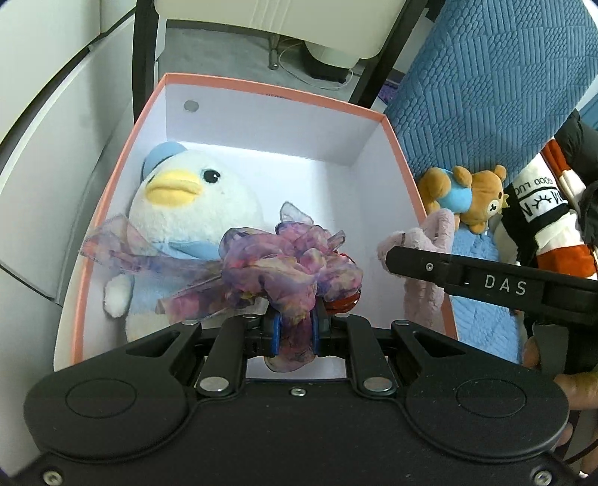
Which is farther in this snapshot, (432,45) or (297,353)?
(432,45)

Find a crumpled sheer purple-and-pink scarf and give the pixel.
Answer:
[292, 262]

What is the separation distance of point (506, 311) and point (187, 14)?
700 millimetres

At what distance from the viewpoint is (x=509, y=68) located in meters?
0.267

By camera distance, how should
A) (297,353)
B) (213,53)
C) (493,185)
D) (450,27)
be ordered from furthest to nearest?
(213,53), (493,185), (450,27), (297,353)

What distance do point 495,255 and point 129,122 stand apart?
872 millimetres

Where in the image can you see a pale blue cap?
(163,156)

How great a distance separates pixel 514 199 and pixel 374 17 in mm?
475

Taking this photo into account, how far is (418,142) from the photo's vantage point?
15.50 inches

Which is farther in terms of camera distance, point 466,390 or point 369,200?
point 369,200

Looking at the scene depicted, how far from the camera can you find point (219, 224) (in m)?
0.220

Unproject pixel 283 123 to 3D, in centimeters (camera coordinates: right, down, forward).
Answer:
(-2.1, -16.5, 35.7)

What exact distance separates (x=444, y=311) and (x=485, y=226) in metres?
0.371

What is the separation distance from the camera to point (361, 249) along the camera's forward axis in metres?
0.383

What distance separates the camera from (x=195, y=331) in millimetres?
90

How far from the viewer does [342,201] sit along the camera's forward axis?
0.410 m

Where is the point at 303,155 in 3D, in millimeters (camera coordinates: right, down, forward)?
(6, -137, 415)

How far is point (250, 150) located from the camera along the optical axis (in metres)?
0.394

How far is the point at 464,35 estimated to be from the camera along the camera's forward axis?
0.232m
